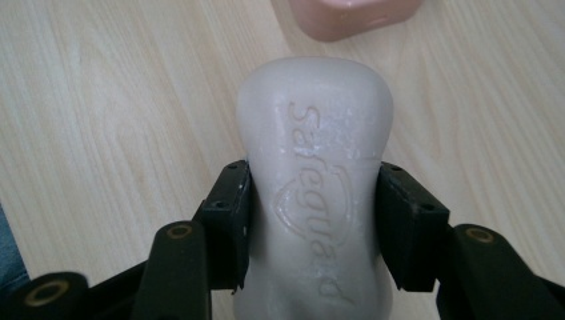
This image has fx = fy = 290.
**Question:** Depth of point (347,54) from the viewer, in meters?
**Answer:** about 0.182 m

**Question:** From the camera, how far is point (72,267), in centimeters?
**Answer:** about 15.4 cm

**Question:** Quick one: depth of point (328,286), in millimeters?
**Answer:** about 68 mm

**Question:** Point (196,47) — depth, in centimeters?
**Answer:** about 17.1 cm

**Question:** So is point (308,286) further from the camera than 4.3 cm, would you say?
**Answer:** yes

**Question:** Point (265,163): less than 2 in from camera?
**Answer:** no

